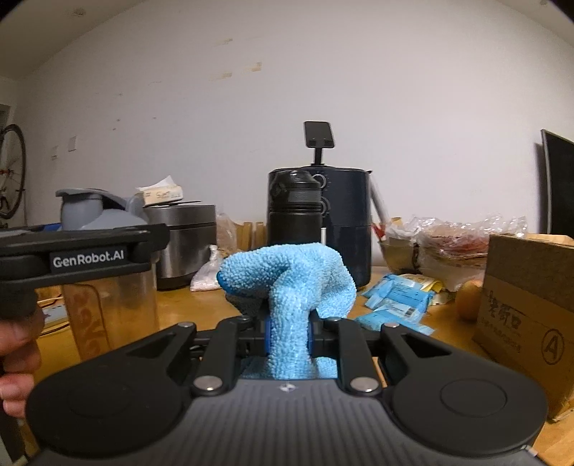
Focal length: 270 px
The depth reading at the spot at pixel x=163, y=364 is sixty millimetres.
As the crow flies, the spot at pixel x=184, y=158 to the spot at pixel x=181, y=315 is eight hundred thirty-one millimetres.
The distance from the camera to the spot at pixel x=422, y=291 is four hundred forty-two millimetres.
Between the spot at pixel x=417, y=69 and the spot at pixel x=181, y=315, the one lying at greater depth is the spot at pixel x=417, y=69.
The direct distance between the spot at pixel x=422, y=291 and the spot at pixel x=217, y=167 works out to nine hundred six millimetres.
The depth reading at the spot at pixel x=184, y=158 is one thousand seventy millimetres.
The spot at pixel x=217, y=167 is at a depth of one thousand fifty-three millimetres.
